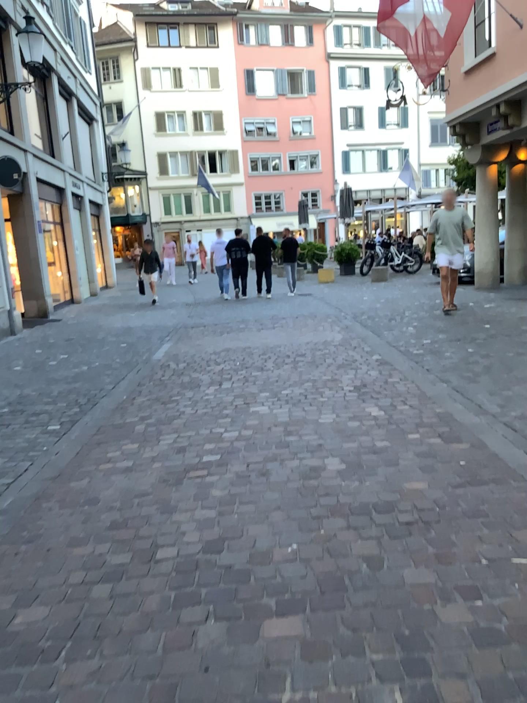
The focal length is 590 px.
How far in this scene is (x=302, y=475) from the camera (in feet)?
10.2

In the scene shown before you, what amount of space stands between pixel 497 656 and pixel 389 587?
0.43 m

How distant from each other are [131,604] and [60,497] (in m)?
1.27

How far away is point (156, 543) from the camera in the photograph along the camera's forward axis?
253 centimetres

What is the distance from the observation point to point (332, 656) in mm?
1735

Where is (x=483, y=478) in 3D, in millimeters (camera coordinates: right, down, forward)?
(1110, 674, 2941)

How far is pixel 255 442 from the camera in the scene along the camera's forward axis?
3.70m

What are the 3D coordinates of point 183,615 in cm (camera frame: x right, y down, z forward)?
(-27, 93, 200)

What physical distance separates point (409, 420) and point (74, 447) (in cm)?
228

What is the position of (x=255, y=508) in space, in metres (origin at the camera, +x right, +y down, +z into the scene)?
(-0.03, 0.78, 2.78)

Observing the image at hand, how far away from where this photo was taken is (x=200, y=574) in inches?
88.7

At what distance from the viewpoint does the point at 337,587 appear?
6.83ft

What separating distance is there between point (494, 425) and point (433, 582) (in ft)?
6.37

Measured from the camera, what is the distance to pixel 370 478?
9.88ft

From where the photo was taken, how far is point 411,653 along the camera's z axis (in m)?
1.72

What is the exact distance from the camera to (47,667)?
5.90 ft

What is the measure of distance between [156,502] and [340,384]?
2.34 m
